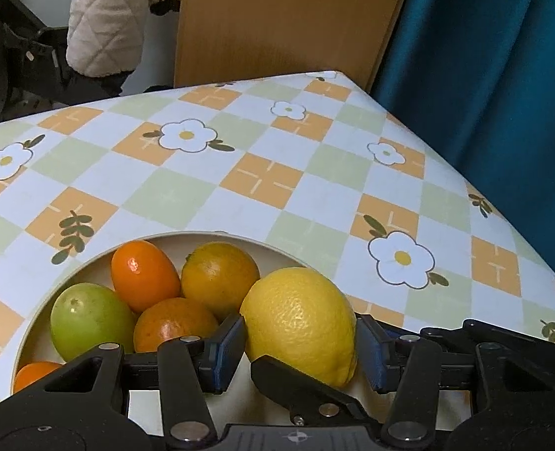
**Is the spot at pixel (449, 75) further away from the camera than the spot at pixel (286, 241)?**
yes

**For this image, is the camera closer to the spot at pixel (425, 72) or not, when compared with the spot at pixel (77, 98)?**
yes

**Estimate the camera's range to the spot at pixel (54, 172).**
I'd estimate 270mm.

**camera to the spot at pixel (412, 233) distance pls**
Its depth is about 293mm.

